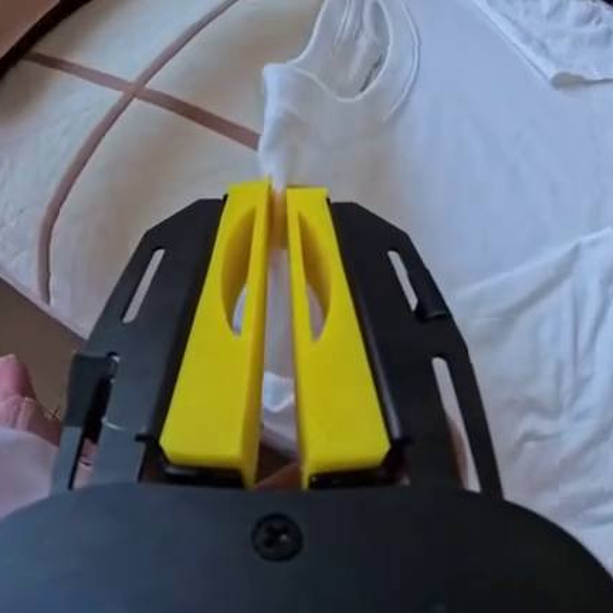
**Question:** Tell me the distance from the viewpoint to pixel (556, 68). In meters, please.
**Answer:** About 0.281 m

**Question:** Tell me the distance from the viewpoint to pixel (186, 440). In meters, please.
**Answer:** About 0.064 m

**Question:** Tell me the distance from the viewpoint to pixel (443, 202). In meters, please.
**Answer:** About 0.235 m

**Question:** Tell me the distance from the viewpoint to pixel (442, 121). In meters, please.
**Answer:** About 0.255 m

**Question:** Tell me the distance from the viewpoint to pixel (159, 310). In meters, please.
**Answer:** About 0.081 m

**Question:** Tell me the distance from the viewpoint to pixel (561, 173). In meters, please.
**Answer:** About 0.242 m

